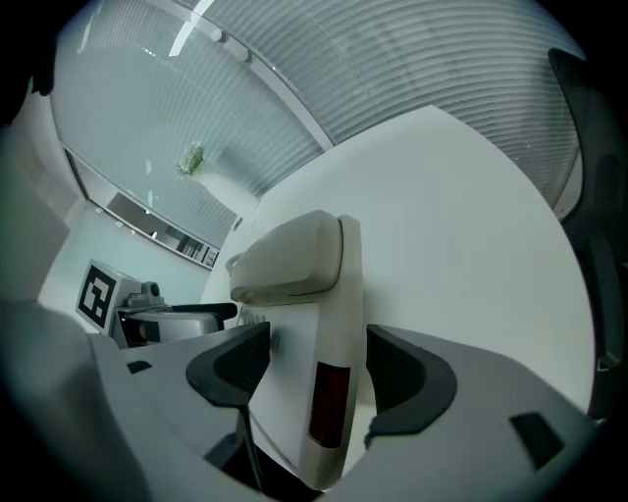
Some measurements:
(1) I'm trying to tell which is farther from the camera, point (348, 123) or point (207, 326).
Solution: Point (348, 123).
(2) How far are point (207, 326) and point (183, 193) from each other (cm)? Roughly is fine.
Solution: 80 cm.
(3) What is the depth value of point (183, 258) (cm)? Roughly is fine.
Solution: 144 cm.
